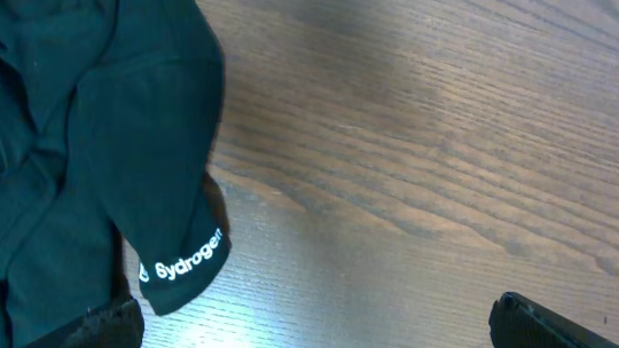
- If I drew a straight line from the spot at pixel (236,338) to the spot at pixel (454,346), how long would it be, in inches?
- Close to 6.3 in.
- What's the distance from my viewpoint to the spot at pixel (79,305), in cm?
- 23.1 cm or so.
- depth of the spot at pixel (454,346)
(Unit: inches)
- The depth is 10.7 in.
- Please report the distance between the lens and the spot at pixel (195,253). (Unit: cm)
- Approximately 22.9 cm.
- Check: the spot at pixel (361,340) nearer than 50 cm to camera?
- yes
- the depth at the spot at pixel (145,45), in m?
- About 0.260 m.
